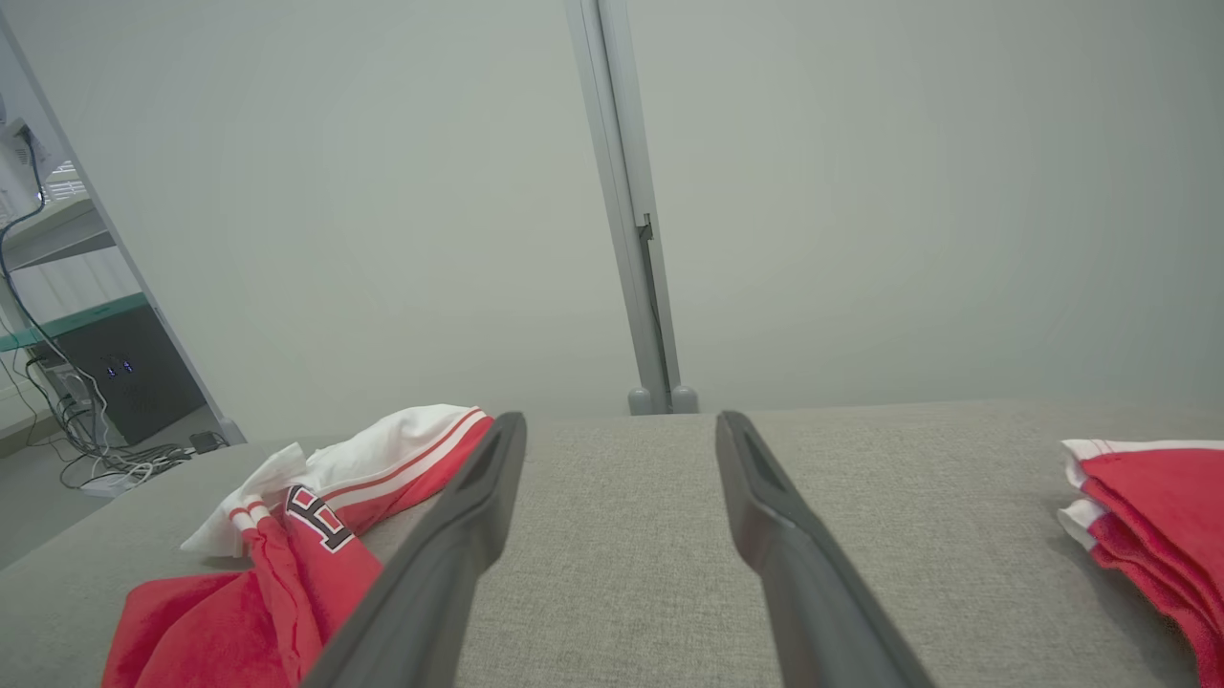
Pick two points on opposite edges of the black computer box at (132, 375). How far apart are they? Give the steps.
Actual size ≈ 45.3 cm
Edge pixels: (100, 320), (164, 427)
Apparent size = √((164 − 100)² + (427 − 320)²) = 125 px
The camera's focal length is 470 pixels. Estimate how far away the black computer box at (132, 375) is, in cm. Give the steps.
Depth = focal length × actual size / apparent size = 470 × 45.3 / 125 = 170.3 cm
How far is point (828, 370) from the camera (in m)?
0.660
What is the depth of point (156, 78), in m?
0.695
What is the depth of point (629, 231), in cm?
64.7
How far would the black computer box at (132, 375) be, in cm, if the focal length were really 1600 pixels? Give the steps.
Depth = focal length × actual size / apparent size = 1600 × 45.3 / 125 = 579.8 cm
